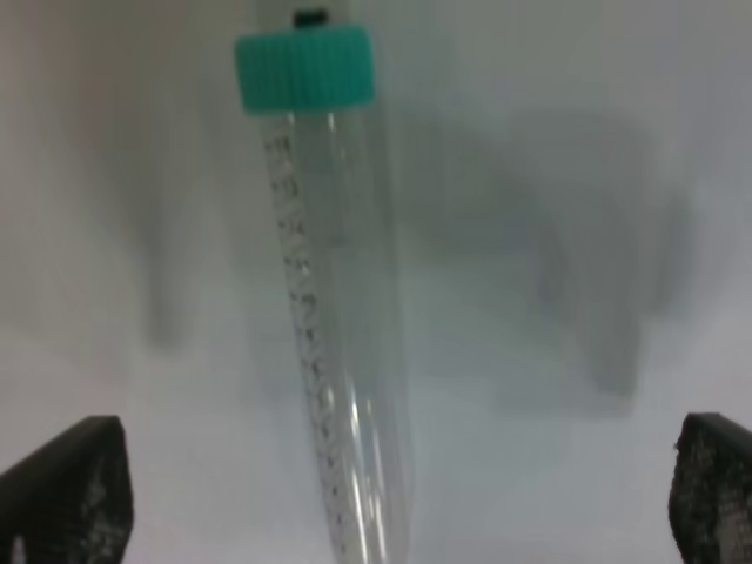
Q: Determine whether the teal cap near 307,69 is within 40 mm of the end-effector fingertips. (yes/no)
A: No.
